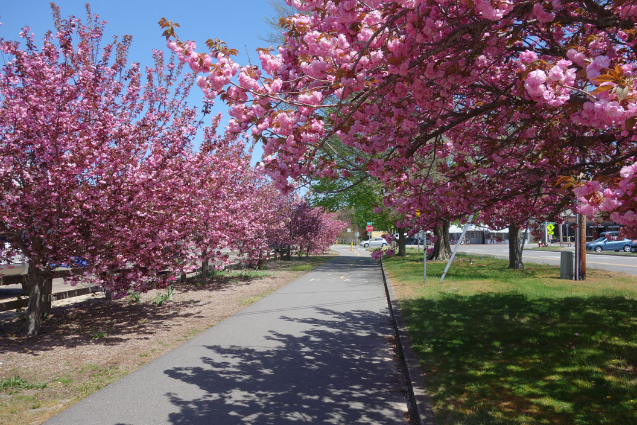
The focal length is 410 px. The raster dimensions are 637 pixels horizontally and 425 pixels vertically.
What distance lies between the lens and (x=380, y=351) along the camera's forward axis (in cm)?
700

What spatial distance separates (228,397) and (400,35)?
4478 mm

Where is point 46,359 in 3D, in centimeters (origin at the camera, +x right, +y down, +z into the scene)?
(-433, 234, 658)

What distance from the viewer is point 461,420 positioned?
3979 mm

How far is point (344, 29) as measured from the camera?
4.08 m

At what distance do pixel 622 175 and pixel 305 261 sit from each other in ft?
96.6

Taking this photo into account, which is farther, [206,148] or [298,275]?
[298,275]

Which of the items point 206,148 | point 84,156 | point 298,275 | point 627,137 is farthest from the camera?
point 298,275

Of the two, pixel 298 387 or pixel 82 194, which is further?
pixel 82 194

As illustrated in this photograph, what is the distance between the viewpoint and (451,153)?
798 centimetres

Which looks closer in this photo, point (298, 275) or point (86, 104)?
point (86, 104)

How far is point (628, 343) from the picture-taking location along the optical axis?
635cm

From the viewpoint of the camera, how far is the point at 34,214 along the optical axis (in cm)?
696

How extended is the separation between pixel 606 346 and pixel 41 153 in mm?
9596

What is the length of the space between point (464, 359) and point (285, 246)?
26.2 metres

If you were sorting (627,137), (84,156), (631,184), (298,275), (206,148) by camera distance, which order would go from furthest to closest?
1. (298,275)
2. (206,148)
3. (84,156)
4. (627,137)
5. (631,184)

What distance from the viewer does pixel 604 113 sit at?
2.55 meters

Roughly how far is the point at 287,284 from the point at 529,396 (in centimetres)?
1283

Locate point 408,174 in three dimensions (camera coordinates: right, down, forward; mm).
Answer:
(1630, -693, 7461)

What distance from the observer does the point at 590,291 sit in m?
12.0

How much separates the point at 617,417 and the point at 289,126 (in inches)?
169

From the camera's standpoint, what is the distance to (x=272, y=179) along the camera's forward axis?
17.5 ft

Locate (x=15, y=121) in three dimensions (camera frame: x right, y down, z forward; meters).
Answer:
(-4.97, -1.50, 6.77)
